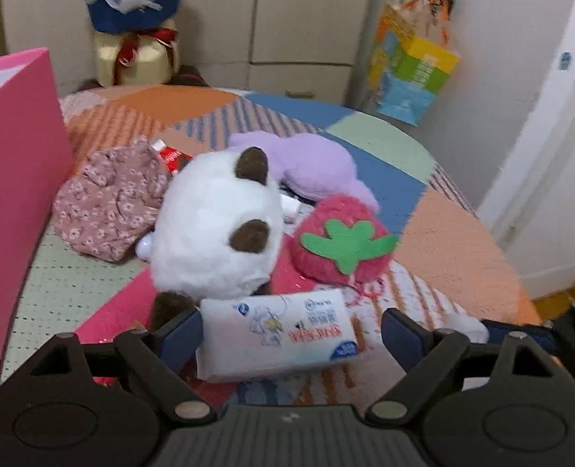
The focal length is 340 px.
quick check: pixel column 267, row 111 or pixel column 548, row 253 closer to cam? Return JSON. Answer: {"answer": "pixel column 267, row 111"}
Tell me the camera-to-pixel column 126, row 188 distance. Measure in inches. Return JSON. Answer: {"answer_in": 7.9}
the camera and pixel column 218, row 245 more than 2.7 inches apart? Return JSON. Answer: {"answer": true}
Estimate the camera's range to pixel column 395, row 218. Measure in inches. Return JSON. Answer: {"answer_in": 10.7}
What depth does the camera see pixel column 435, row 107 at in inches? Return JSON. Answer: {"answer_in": 26.6}
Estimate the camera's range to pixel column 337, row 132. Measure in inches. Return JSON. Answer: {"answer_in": 14.2}
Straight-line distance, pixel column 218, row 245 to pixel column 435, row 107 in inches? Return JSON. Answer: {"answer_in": 27.8}
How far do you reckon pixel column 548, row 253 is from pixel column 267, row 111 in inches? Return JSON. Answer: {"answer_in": 36.5}
